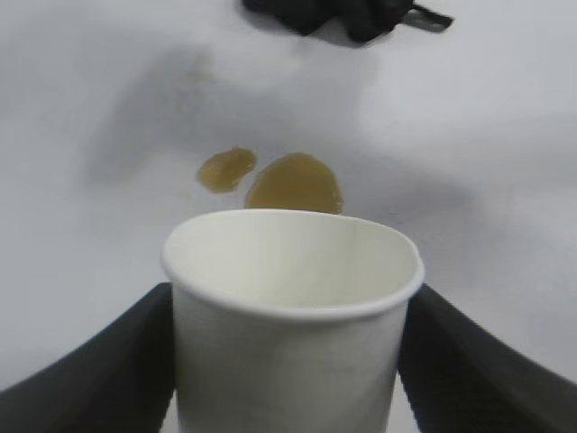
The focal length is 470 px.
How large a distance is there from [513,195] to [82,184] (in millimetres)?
250

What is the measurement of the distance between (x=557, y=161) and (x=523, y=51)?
0.295ft

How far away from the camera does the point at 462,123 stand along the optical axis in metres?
0.306

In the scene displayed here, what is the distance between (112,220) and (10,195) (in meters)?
0.048

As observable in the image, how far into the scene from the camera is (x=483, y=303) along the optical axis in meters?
0.258

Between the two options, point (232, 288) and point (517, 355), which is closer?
point (517, 355)

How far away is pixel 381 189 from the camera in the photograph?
0.894 ft

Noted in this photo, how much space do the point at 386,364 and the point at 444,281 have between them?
168 mm

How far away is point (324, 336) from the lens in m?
0.086

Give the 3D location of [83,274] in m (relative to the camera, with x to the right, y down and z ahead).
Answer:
(-0.097, 0.033, 0.216)

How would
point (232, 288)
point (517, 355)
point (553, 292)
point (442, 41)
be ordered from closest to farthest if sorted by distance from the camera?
point (517, 355) < point (232, 288) < point (553, 292) < point (442, 41)

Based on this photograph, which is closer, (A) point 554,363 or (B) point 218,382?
(B) point 218,382

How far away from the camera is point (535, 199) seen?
0.295 m

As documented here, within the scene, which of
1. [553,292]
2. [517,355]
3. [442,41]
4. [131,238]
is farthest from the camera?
[442,41]

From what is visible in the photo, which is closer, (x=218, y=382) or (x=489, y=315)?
(x=218, y=382)

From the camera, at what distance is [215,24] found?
294 mm

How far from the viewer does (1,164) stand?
229 mm

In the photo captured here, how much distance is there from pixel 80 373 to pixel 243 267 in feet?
0.230

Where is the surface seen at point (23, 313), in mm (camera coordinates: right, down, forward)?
(-117, 48, 204)

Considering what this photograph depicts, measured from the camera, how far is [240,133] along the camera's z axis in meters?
0.267

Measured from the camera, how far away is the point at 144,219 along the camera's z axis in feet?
0.767

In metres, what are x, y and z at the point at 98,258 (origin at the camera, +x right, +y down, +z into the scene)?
(-0.092, 0.026, 0.221)

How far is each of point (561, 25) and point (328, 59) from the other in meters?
0.197
